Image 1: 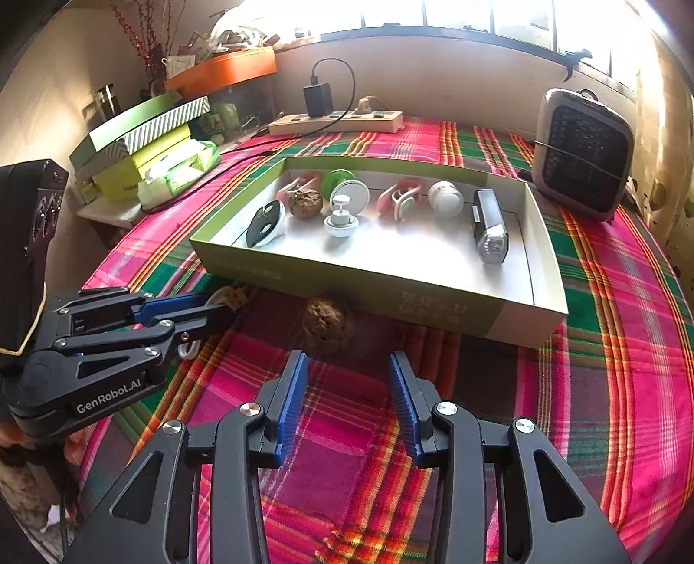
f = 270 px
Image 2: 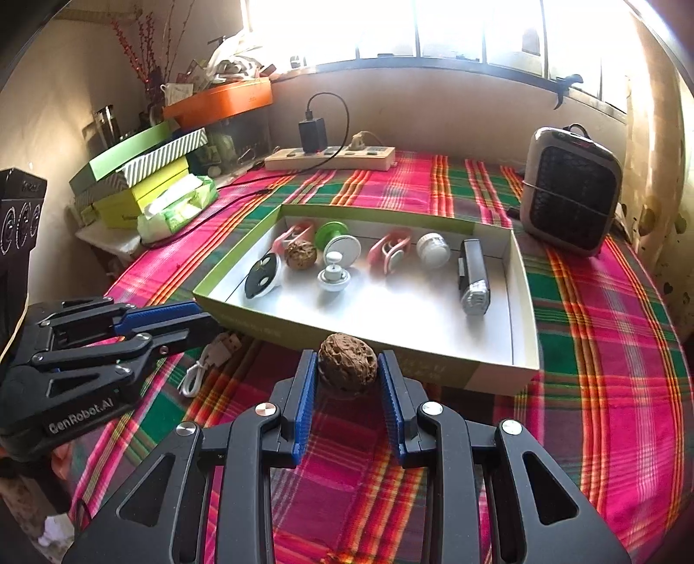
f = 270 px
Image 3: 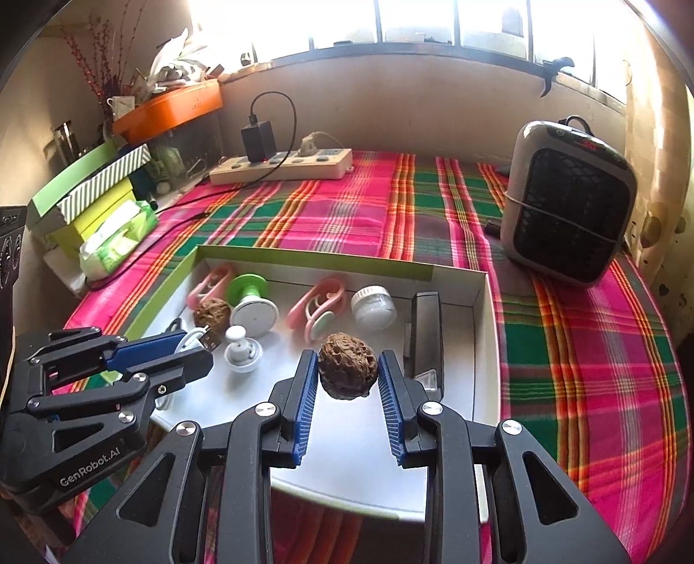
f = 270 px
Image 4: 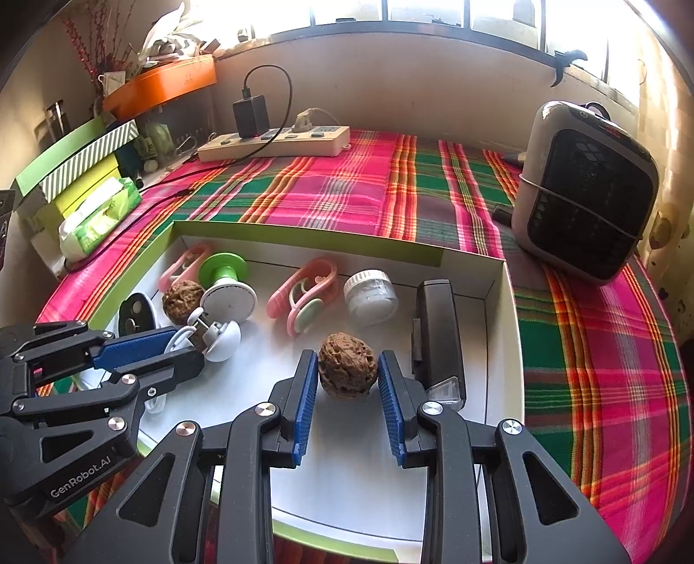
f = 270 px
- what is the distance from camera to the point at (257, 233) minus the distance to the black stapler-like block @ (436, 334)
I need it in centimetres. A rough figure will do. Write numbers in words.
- Five centimetres
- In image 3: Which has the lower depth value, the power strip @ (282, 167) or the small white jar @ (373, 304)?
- The small white jar
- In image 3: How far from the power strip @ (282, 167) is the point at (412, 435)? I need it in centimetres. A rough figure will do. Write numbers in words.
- Forty centimetres
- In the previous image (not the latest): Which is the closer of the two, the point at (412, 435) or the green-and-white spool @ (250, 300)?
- The point at (412, 435)
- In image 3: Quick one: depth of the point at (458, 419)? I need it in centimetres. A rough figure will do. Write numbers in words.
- Seven centimetres
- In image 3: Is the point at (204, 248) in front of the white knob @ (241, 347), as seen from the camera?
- No
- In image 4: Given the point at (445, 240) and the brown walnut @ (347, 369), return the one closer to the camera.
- The brown walnut @ (347, 369)
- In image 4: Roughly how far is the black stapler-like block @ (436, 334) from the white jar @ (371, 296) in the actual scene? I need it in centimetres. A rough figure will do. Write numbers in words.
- Four centimetres
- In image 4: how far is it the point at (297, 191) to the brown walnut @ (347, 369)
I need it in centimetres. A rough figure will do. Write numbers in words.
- Twenty-one centimetres
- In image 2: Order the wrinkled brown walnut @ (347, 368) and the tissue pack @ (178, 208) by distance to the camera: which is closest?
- The wrinkled brown walnut
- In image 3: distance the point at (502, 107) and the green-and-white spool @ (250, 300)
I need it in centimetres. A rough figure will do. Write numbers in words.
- Forty-nine centimetres
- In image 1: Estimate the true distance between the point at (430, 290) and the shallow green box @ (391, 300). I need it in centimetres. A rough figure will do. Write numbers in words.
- Two centimetres
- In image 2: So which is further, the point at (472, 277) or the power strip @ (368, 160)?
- The power strip @ (368, 160)
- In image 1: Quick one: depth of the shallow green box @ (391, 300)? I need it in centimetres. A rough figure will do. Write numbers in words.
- Fourteen centimetres
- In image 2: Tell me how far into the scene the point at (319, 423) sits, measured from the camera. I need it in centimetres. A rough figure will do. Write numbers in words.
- Fourteen centimetres
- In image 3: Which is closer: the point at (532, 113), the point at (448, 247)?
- The point at (448, 247)
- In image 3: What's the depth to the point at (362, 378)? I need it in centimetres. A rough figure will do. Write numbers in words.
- Eleven centimetres
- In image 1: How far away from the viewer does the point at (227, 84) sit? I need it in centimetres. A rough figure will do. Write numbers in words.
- Thirty-nine centimetres
